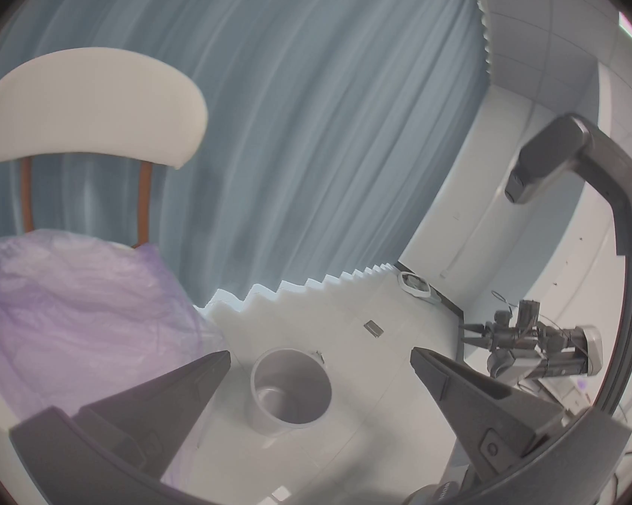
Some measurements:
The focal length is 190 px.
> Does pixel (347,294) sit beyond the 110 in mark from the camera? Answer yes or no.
no
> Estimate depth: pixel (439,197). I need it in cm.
192.8 cm
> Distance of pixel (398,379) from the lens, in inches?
33.4 in
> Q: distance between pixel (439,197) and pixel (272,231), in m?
2.009 m
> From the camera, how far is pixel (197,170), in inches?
19.6 in
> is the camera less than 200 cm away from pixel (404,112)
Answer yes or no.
yes
